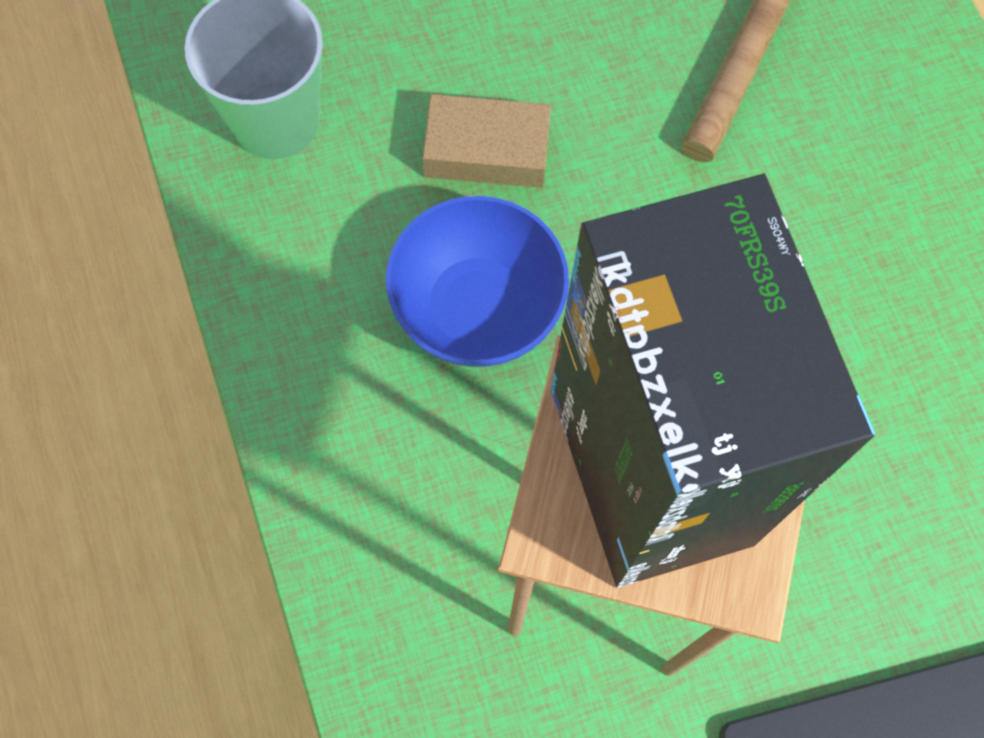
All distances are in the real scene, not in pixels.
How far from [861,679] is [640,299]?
0.477 meters

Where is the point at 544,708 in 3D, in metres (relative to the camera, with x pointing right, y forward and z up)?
(0.033, 0.765, -0.209)

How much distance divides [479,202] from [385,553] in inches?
9.46

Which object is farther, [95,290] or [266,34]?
[95,290]

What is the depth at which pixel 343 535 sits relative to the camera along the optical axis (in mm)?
799

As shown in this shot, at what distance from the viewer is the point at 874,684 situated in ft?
2.498

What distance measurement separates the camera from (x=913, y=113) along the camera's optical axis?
0.907m

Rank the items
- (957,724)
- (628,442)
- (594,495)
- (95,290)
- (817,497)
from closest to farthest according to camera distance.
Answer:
(628,442)
(594,495)
(957,724)
(817,497)
(95,290)

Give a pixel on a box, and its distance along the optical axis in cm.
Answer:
[486, 140], 86.3 cm

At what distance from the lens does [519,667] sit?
0.773 m

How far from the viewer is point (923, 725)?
75.3 centimetres

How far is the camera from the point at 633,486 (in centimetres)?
43.5

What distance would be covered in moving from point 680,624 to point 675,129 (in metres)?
0.355

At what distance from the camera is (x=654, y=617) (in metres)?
0.784

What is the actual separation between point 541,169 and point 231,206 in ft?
0.722

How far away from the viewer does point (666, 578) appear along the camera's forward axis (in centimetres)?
53.5

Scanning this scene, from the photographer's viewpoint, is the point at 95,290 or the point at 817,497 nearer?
the point at 817,497

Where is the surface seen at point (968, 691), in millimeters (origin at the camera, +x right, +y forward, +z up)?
(292, 760, -198)
